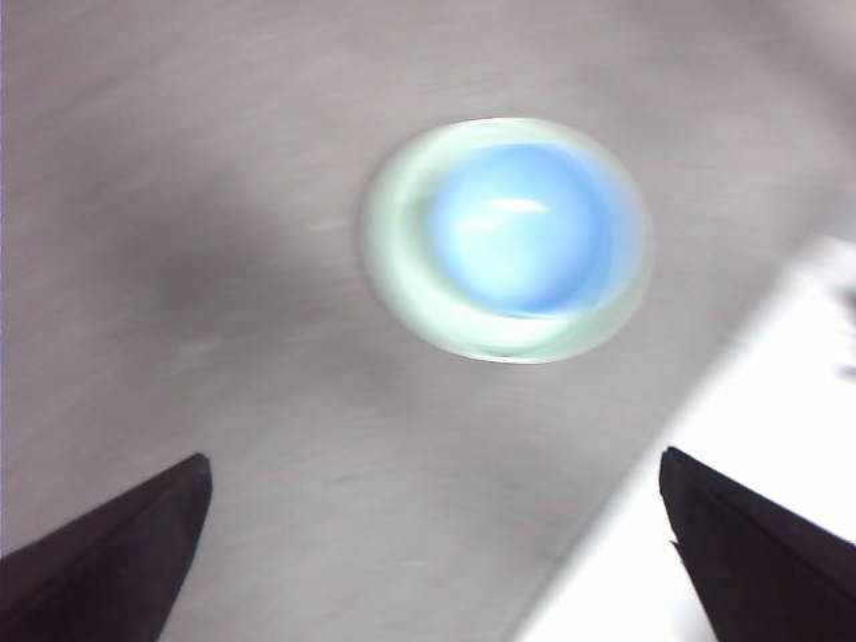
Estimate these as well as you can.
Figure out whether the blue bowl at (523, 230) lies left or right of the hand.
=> Right.
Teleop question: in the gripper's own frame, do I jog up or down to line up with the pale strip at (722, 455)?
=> Down.
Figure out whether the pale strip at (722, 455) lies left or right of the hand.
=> Right.
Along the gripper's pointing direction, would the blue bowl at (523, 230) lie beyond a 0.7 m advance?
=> No.
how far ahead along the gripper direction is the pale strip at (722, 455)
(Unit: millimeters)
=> 294 mm.
